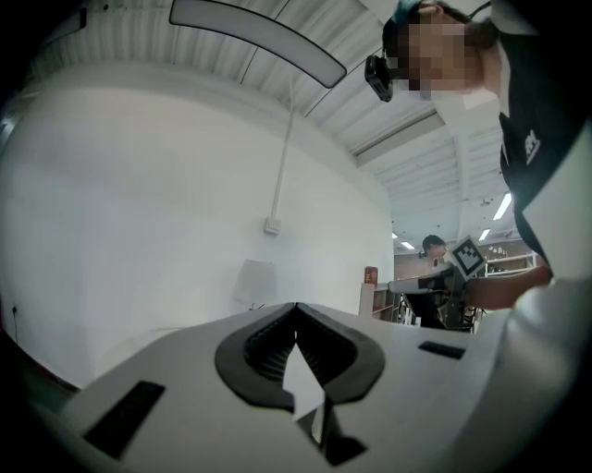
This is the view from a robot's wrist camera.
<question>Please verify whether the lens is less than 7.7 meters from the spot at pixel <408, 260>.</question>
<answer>yes</answer>
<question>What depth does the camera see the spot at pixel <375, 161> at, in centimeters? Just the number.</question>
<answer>157.3</answer>
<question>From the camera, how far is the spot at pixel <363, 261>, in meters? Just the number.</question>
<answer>1.322</answer>
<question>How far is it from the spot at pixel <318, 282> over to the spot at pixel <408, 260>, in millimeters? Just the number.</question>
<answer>5406</answer>
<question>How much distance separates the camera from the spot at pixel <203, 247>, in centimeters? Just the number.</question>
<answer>61.6</answer>
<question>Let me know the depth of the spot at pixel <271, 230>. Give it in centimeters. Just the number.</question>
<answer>78.6</answer>
